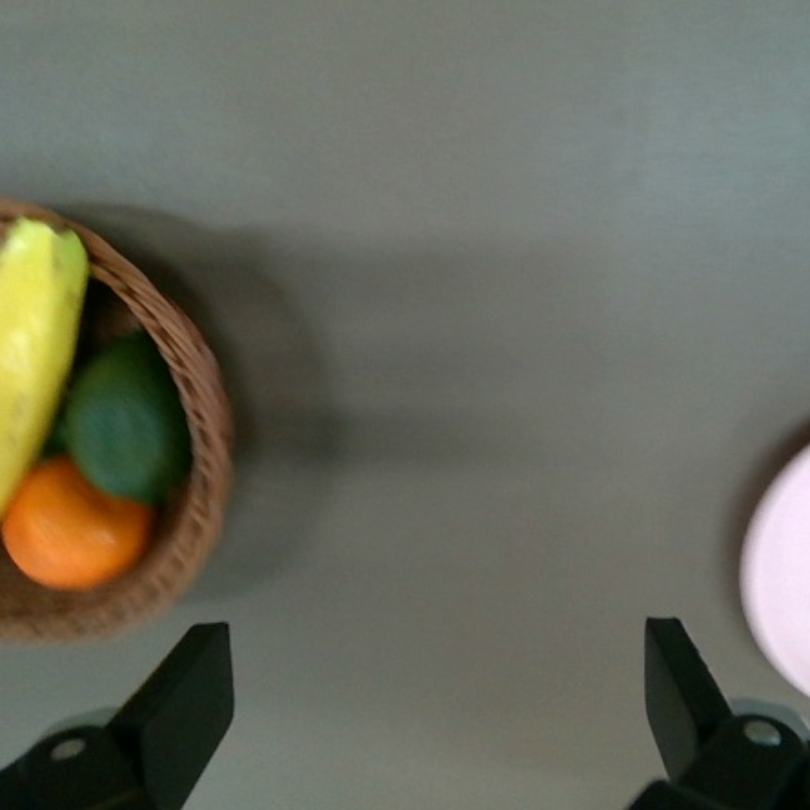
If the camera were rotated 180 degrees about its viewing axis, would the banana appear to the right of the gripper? Yes.
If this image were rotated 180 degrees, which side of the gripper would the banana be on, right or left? Right.
